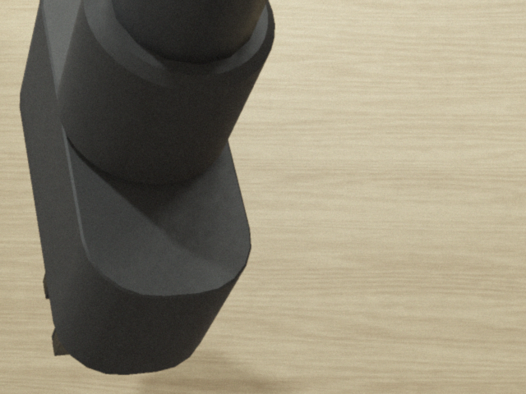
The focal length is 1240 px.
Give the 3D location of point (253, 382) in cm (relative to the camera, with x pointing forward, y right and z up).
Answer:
(57.8, -0.4, -8.6)

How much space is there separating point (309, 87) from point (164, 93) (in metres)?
0.297

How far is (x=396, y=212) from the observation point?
1.956 feet

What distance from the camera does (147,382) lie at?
582 millimetres

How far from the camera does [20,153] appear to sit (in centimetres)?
61.8

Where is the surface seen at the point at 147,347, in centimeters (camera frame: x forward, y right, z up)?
(37.9, -3.5, -4.6)

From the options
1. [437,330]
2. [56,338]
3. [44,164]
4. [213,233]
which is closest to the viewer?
[213,233]

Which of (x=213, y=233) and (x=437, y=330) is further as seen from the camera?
(x=437, y=330)

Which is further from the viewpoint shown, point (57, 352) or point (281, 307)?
point (281, 307)

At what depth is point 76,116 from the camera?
1.161 feet

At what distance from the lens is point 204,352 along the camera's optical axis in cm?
58.4

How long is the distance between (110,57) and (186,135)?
0.110 feet

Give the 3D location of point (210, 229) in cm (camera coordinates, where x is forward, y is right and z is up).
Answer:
(36.5, -1.5, -1.0)

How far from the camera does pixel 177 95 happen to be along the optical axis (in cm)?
32.6

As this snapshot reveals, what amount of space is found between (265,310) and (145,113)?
0.875ft

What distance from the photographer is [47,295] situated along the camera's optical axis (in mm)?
496

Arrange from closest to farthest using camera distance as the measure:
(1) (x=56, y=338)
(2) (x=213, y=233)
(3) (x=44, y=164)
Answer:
1. (2) (x=213, y=233)
2. (3) (x=44, y=164)
3. (1) (x=56, y=338)

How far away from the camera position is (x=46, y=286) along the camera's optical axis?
1.628 ft

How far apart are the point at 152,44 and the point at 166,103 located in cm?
1.7

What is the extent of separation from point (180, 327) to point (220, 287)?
0.023 metres

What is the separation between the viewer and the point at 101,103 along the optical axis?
13.35 inches

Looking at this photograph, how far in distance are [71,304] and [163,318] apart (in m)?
0.031

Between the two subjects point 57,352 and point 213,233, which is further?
point 57,352
